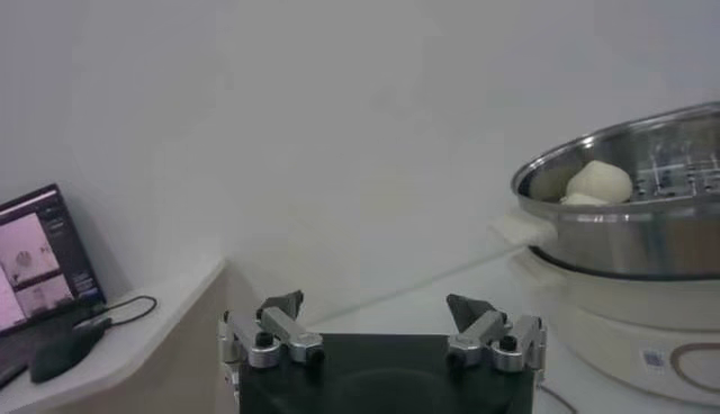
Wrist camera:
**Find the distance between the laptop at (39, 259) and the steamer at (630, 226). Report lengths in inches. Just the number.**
37.0

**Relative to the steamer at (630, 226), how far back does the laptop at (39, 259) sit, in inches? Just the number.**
15.5

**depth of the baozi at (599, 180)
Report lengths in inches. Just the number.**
18.2

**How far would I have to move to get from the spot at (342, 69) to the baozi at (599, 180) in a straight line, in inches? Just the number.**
17.4

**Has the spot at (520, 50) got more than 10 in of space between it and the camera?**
Yep

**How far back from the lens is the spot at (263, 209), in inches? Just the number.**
28.5

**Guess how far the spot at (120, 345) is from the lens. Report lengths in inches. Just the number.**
19.2

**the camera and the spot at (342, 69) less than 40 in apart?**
Yep

